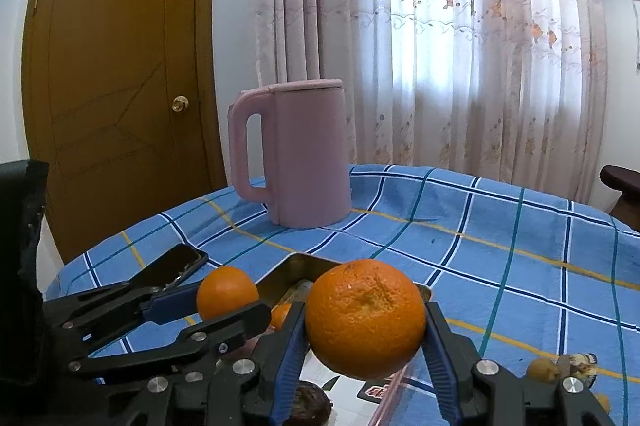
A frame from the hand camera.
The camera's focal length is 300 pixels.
- Determine whether the larger orange is wider than 1 in. (Y/N)
= Y
- camera to the larger orange distance pls
[inches] Number only.
= 3.7
